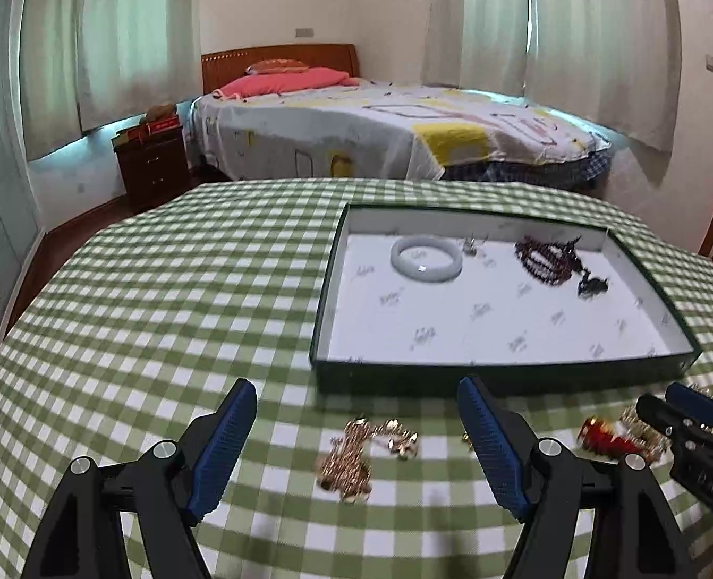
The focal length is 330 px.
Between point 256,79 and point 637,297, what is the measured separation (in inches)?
87.44

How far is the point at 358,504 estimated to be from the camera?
14.1 cm

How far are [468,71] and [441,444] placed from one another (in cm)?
213.4

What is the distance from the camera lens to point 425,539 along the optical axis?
12.3cm

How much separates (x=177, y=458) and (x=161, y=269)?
30.7 cm

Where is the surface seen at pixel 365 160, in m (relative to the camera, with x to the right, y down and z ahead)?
(0.019, -0.280, 0.667)

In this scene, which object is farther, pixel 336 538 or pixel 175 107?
pixel 175 107

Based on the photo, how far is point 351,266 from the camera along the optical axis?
0.303 m

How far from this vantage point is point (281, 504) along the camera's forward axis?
0.140 m

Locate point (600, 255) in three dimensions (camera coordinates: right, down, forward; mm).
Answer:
(307, -46, 326)

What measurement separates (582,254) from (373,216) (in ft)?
0.848

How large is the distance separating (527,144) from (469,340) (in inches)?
32.07

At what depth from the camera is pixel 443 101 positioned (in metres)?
1.103

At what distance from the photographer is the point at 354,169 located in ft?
2.323

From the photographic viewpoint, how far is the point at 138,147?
1.515 m

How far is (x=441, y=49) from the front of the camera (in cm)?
167.7

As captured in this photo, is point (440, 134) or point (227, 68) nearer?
point (440, 134)

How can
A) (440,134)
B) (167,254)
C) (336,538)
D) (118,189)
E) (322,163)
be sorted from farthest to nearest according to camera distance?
(118,189) → (322,163) → (440,134) → (167,254) → (336,538)

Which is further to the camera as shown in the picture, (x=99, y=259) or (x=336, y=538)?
(x=99, y=259)

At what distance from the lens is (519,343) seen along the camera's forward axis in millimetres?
224

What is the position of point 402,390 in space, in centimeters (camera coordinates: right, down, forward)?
(2.8, 6.1, 18.9)

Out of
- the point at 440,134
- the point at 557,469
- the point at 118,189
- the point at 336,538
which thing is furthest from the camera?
the point at 118,189

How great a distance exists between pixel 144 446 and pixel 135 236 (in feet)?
1.118
